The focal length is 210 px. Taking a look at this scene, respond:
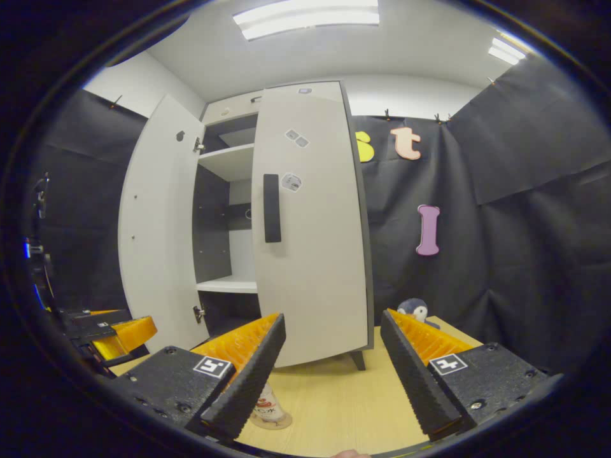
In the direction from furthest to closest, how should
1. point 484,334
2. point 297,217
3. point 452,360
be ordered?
point 484,334 > point 297,217 > point 452,360

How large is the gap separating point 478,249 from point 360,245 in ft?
2.970

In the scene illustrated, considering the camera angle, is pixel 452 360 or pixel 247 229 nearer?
pixel 452 360

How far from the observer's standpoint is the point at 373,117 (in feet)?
3.554

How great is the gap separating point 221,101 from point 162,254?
2.062ft

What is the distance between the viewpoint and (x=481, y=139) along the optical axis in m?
0.683

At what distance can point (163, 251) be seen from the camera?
0.421 meters

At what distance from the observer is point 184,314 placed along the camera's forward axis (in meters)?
0.446

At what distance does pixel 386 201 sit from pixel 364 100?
34.14 inches

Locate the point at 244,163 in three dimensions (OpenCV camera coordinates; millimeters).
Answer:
(-216, -259, 656)

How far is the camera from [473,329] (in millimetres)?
766

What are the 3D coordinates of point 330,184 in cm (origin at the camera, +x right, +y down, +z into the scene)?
(5.8, -12.0, 46.6)

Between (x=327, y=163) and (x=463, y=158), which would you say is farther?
(x=463, y=158)

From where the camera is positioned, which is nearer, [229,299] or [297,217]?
[297,217]

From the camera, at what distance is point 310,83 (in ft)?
1.863

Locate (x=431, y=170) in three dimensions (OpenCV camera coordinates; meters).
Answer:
(0.708, -0.390, 0.953)

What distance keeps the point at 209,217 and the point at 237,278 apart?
27.2 cm

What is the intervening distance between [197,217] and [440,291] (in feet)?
3.963

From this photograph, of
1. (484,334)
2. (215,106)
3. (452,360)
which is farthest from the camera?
(484,334)

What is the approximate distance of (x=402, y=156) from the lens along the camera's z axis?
1.006 meters

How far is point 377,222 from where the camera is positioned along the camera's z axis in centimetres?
100.5

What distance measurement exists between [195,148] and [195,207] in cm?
21.7

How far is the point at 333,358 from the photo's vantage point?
0.603 metres
